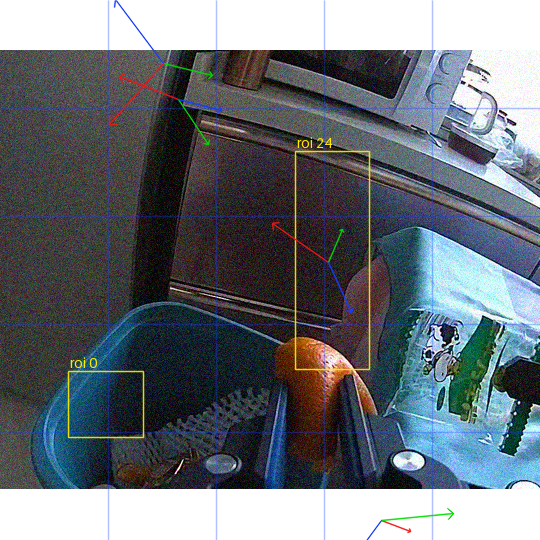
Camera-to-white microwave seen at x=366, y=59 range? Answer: It's roughly 65.6 centimetres from the lens.
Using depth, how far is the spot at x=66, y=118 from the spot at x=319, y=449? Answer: About 53.1 centimetres, straight-line.
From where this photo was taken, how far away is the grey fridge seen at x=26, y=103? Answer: Roughly 43.7 centimetres.
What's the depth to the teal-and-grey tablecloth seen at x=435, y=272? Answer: It's 39.4 centimetres away.
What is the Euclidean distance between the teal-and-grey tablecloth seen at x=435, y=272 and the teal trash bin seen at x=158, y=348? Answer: Somewhere around 29.2 centimetres.
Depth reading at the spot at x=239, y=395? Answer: Estimated at 33.4 centimetres.
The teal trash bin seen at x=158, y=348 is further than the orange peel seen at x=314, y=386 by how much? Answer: 21.3 centimetres more distance.
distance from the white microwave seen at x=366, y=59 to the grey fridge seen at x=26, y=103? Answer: Approximately 59.7 centimetres.
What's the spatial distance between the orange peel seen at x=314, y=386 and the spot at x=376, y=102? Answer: Somewhere around 70.8 centimetres.
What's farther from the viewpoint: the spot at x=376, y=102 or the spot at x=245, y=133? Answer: The spot at x=376, y=102 is further away.
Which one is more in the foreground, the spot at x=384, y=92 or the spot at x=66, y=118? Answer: The spot at x=66, y=118 is closest.
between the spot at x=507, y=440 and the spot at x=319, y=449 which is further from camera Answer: Looks like the spot at x=507, y=440.
